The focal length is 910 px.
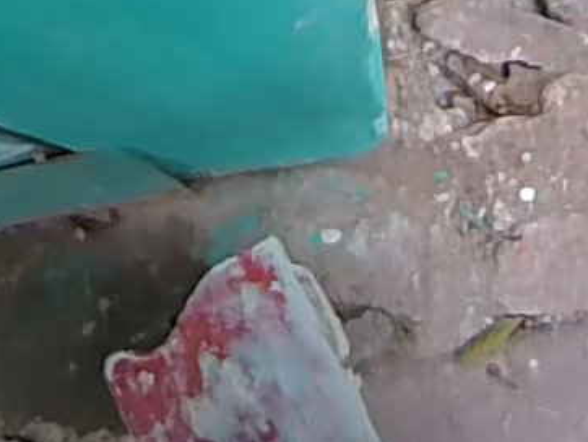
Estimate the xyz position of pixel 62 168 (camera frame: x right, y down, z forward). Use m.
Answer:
(-0.349, -0.081, 1.361)

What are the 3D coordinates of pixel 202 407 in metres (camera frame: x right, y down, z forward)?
(-0.059, 0.118, 0.590)

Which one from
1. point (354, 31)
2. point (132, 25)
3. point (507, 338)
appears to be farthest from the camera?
point (507, 338)

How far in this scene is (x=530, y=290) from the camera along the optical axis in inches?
48.61

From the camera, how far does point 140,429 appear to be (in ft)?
1.975

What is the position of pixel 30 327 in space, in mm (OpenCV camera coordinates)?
(-400, 160, 1383)

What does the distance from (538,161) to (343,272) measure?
303 millimetres

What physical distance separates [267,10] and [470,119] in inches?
30.97

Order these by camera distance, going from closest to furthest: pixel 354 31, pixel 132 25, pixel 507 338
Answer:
pixel 132 25 < pixel 354 31 < pixel 507 338

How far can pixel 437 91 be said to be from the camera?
4.376 ft

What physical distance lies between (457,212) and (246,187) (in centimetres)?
29.9

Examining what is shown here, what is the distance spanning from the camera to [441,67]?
4.383 ft

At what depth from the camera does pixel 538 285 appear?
1.232m

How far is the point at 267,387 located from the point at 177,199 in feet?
2.522

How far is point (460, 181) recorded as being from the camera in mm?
1258

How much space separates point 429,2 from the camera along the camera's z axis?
1.320 meters

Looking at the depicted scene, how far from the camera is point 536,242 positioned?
48.39 inches

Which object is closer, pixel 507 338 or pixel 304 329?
pixel 304 329

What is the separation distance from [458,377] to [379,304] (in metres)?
0.142

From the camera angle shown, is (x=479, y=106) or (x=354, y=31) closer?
(x=354, y=31)

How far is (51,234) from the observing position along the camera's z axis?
138.1 cm

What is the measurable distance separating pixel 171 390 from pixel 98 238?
79.9 centimetres

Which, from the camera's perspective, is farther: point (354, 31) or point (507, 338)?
point (507, 338)
